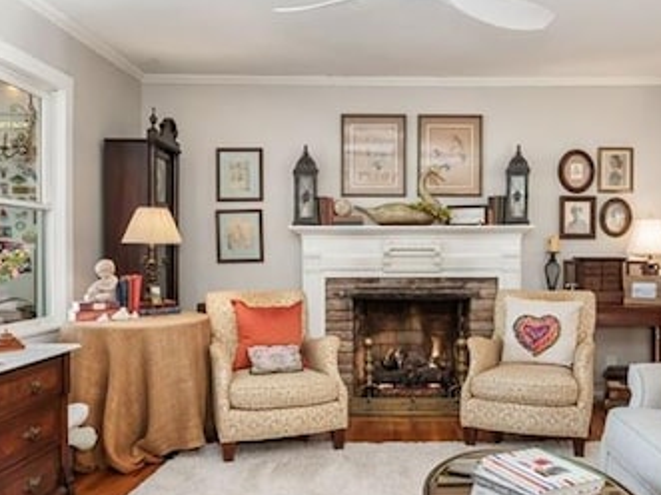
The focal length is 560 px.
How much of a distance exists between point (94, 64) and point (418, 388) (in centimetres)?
319

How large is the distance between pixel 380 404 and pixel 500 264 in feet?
4.51

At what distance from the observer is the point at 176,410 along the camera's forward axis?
10.5ft

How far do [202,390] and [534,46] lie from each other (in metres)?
3.01

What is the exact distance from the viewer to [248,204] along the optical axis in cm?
458

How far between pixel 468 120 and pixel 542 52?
0.83 metres

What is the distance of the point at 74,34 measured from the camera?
366cm

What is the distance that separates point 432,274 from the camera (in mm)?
4125

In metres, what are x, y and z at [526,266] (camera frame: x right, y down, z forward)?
(1.59, 0.15, 4.31)

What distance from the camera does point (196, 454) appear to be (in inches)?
127

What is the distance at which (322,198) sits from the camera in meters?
4.33

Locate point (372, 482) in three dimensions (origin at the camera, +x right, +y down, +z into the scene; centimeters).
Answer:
(22, 115, 270)

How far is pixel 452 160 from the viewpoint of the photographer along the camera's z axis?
438cm

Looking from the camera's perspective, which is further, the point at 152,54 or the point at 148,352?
the point at 152,54

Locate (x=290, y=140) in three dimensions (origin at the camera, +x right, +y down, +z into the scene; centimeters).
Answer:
(-29, -85, 454)

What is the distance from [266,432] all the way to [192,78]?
2.87 meters

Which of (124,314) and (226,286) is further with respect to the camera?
(226,286)

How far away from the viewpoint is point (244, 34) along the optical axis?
11.8 feet

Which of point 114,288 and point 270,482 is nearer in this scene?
point 270,482

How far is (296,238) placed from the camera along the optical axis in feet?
14.9

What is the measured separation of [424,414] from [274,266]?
1660mm

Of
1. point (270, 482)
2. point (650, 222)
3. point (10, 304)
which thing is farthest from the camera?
point (650, 222)

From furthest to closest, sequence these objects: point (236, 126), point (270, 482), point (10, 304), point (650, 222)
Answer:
point (236, 126) → point (650, 222) → point (10, 304) → point (270, 482)
